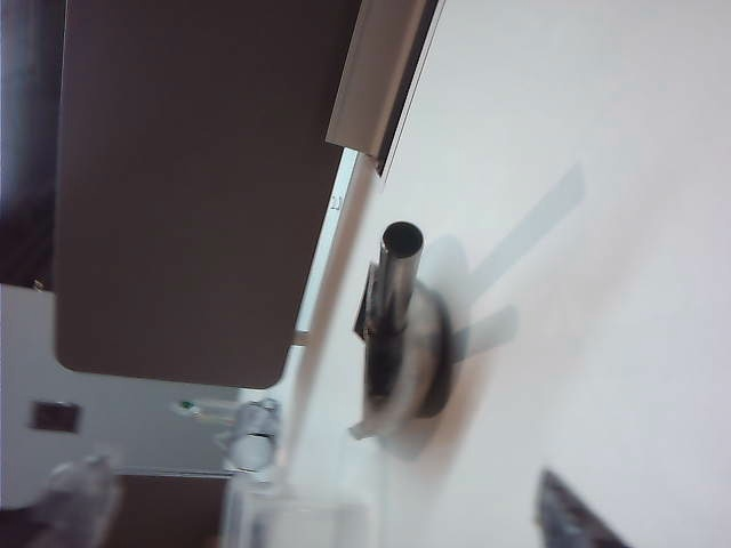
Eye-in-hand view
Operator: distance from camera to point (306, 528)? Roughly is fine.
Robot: Roughly 409 millimeters.
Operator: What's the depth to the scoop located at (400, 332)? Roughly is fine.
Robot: Roughly 308 millimeters.
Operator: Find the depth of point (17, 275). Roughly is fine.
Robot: Roughly 3882 millimeters.
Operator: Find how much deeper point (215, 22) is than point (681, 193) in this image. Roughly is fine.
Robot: Roughly 373 millimeters.
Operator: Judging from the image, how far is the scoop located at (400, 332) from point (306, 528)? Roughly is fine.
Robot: Roughly 205 millimeters.
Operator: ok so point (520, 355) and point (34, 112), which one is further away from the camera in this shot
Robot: Point (34, 112).
